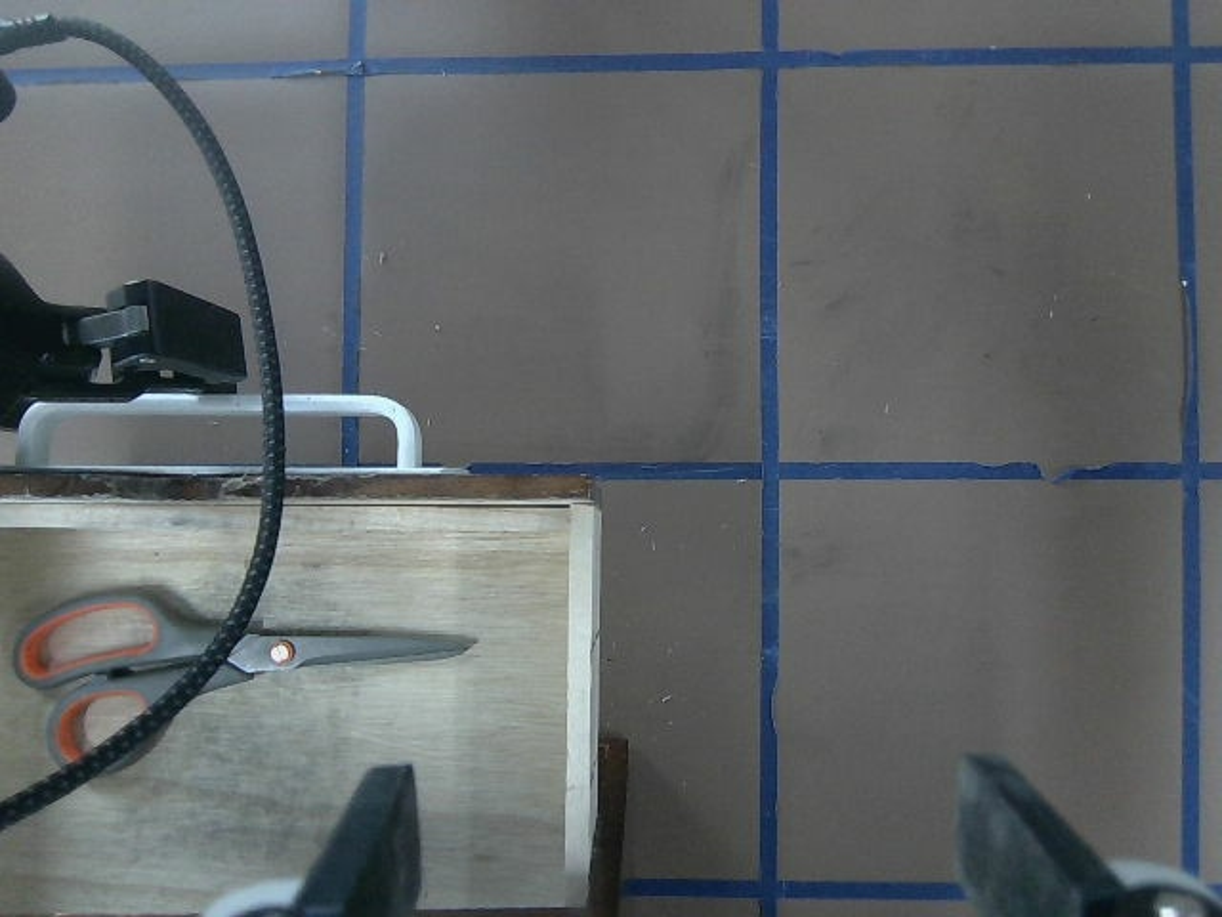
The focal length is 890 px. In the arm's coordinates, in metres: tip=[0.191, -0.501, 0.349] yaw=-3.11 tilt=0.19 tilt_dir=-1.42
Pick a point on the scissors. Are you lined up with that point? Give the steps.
Scissors: at (121, 640)
Spot straight below the gripper: (657, 613)
Gap right in the picture: about -0.238 m
Gap up in the picture: about 0.004 m
Picture right, in the arm's axes = (cos(yaw), sin(yaw)) = (cos(-3.11), sin(-3.11)) = (-1.000, -0.032)
Picture up, in the arm's axes = (-sin(yaw), cos(yaw)) = (0.032, -1.000)
Move = gap right * picture right + gap up * picture up = -0.238 * (-1.000, -0.032) + 0.004 * (0.032, -1.000) = (0.238, 0.004) m
Goal = tip + move = (0.191, -0.501) + (0.238, 0.004) = (0.429, -0.497) m
Distance to move = sqrt(0.238^2 + 0.004^2) = 0.238 m
Lined up (within 0.02 m)? 0.238 >= 0.02, so no
